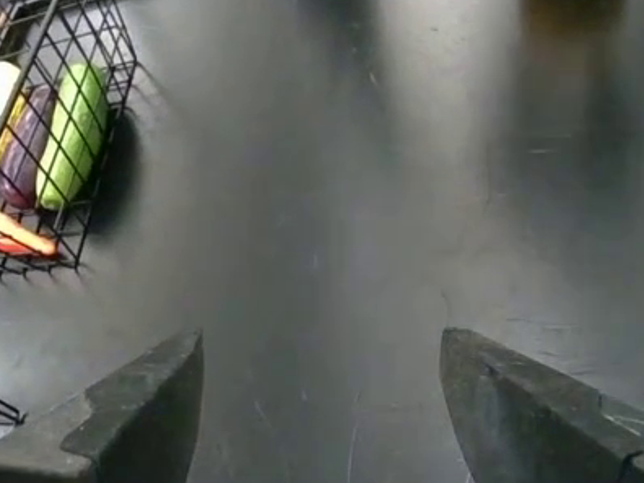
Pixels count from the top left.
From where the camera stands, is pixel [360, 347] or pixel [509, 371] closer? pixel [509, 371]
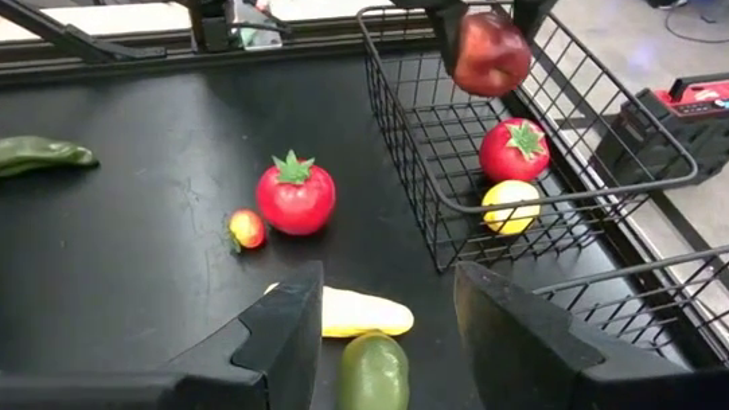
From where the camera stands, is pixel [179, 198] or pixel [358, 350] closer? pixel [358, 350]
